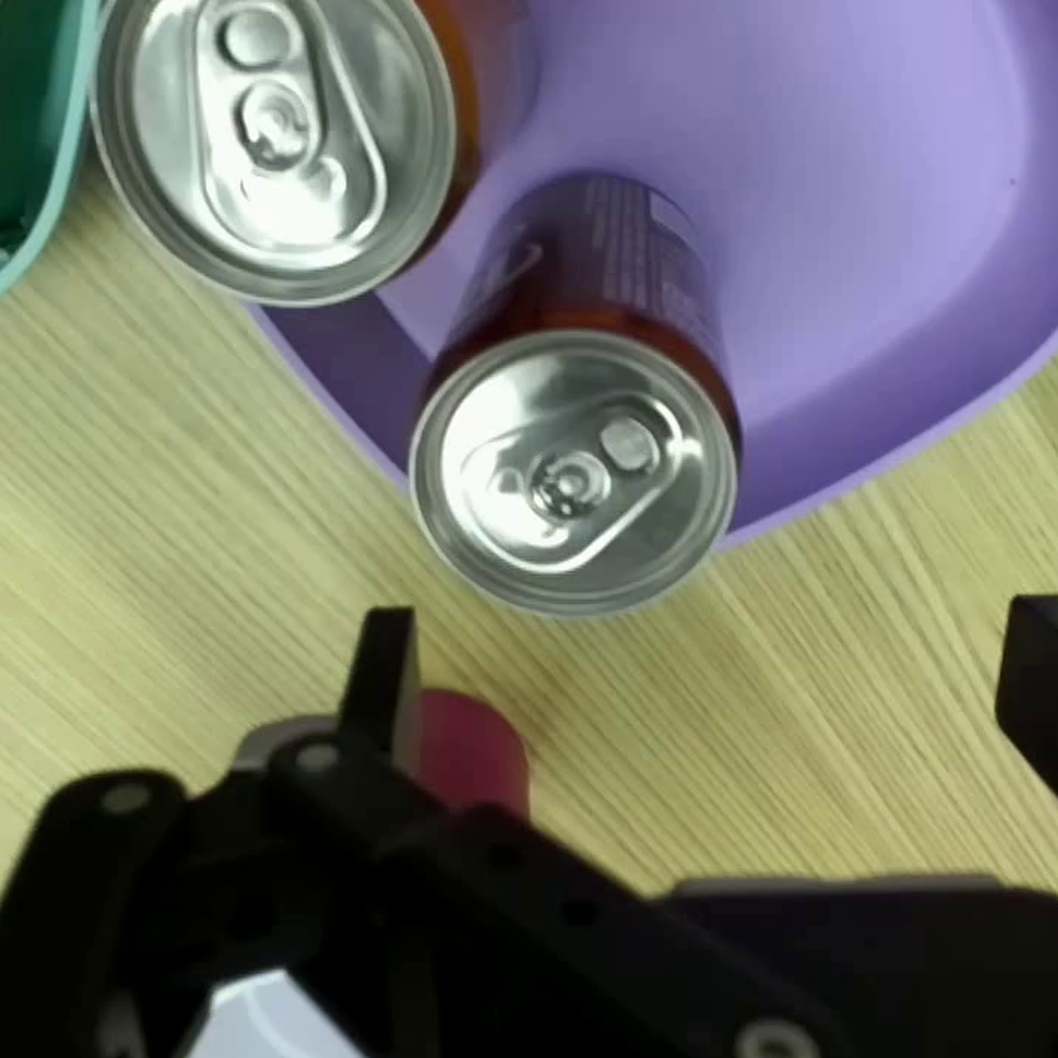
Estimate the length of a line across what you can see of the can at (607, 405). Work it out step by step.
Physical size ≈ 5.0 cm
Endpoints: (443, 347), (737, 451)
Apparent size = √((737 - 443)² + (451 - 347)²) = 312 px
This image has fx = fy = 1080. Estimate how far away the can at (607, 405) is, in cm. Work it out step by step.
Distance from the camera = focal length · physical size / apparent size = 1080 · 5.0 / 312 = 17.3 cm
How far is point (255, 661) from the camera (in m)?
0.34
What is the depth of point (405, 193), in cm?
15.8
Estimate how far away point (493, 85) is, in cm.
17.4
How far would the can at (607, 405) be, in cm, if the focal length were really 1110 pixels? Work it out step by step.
Distance from the camera = focal length · physical size / apparent size = 1110 · 5.0 / 312 = 17.8 cm
